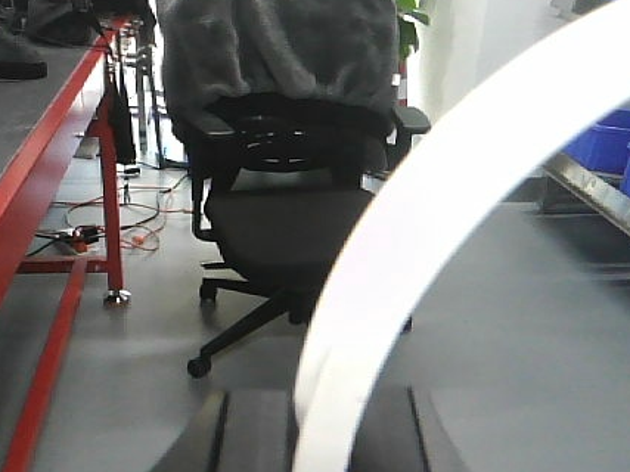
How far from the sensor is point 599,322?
223.4 centimetres

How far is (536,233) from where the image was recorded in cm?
279.2

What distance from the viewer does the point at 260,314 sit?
6.403 ft

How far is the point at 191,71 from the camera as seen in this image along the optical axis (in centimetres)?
186.3

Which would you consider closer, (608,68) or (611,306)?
(608,68)

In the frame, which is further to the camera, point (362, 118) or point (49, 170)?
point (362, 118)

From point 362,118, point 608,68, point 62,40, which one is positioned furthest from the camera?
point 362,118

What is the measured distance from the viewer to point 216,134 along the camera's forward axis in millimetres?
1625

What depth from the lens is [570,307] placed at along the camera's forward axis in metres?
2.309

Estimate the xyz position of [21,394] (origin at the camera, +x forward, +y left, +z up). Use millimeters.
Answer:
(1796, 727, -393)

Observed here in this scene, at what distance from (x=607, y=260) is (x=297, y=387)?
272.4 cm

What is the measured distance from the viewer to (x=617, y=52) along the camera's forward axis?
3.26 inches

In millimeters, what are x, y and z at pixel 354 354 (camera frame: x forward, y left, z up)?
(86, -5, -14)

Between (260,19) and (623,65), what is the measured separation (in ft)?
6.159

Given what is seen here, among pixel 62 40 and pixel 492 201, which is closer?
pixel 492 201

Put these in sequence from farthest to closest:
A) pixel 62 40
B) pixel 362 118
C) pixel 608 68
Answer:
pixel 362 118, pixel 62 40, pixel 608 68

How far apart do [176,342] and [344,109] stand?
2.643ft

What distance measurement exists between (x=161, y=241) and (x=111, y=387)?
2.743 feet

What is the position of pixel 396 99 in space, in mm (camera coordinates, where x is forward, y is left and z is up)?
(2019, -228, 382)

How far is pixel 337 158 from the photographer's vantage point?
2071 mm

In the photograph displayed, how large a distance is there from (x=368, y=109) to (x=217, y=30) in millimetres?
464

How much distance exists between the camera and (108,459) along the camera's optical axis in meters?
1.621

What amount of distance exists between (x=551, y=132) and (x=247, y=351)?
6.455 feet
